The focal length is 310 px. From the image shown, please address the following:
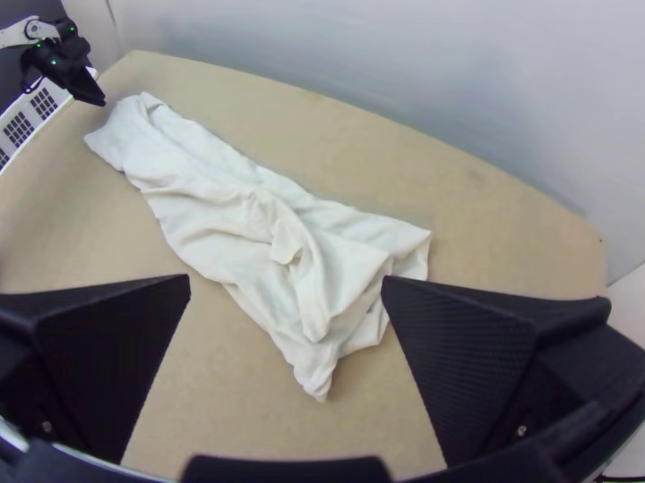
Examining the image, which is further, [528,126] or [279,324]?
[528,126]

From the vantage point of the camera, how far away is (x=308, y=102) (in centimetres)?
49.1

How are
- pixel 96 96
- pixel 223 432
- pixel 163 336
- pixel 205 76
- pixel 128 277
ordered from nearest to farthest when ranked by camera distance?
pixel 163 336 → pixel 223 432 → pixel 128 277 → pixel 96 96 → pixel 205 76

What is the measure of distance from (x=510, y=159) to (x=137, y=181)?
2.249ft

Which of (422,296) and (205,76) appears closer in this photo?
(422,296)

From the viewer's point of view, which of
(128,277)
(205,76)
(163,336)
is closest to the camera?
(163,336)

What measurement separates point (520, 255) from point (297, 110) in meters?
0.418

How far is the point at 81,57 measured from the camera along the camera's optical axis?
0.354 meters

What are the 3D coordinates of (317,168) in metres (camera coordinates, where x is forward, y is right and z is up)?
(0.429, -0.006, 0.103)

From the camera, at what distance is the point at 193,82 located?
52.4cm

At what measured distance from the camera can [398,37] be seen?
0.449 m

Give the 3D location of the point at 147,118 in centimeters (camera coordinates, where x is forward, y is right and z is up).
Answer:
(45.8, -31.4, 21.8)

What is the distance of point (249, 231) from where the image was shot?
0.348 m

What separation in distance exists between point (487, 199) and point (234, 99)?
18.09 inches

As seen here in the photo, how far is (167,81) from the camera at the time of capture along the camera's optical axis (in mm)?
530

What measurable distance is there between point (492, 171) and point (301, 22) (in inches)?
18.26

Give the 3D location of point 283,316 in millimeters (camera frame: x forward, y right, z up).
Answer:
(305, -38, -76)

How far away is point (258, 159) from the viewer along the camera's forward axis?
1.427ft

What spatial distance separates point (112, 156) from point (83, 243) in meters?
0.168

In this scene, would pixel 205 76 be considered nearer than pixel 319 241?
No

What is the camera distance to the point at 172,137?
430 mm

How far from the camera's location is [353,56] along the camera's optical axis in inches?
20.88

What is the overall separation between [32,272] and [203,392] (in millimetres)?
362
